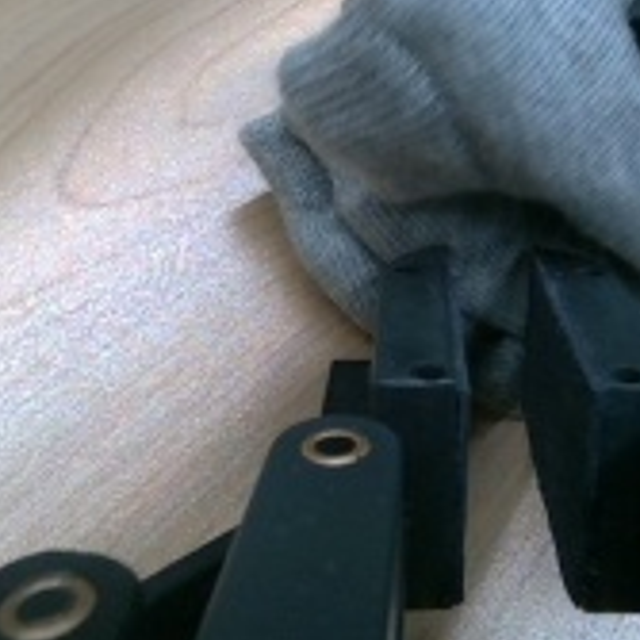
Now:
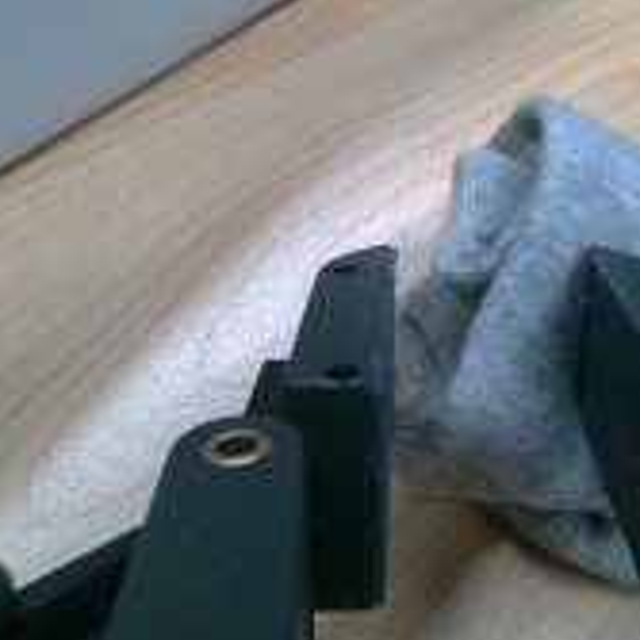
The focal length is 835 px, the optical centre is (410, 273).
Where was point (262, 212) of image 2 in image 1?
[132, 28]
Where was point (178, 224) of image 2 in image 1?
[35, 39]
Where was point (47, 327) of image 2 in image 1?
out of view
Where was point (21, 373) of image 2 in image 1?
out of view
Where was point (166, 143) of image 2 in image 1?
out of view
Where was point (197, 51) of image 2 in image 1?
out of view
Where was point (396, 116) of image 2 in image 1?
out of view
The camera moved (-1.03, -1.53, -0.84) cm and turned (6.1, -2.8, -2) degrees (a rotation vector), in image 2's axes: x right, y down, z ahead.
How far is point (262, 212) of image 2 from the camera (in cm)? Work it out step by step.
In image 1: (132, 28)
Lens distortion: small
Corrected for the turn = (132, 28) rotated by (-6.1, 2.8, 2) degrees = (190, 116)
Shift in y = 116 − 212 = -96 px
Pixels from centre = 116 − 273 = -157 px
Depth = (focal length × move down − pixels from centre × move ahead) / shift = (835 × (-1.53) − (-157) × (-0.84)) / (-96) = (-1277.55 − 131.88) / (-96) = -1409.43 / (-96) = 14.7 cm
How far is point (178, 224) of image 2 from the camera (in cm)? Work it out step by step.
In image 1: (35, 39)
Lens distortion: small
Corrected for the turn = (35, 39) rotated by (-6.1, 2.8, 2) degrees = (98, 125)
Shift in y = 125 − 224 = -99 px
Pixels from centre = 125 − 273 = -148 px
Depth = (focal length × move down − pixels from centre × move ahead) / shift = (835 × (-1.53) − (-148) × (-0.84)) / (-99) = (-1277.55 − 124.32) / (-99) = -1401.87 / (-99) = 14.2 cm
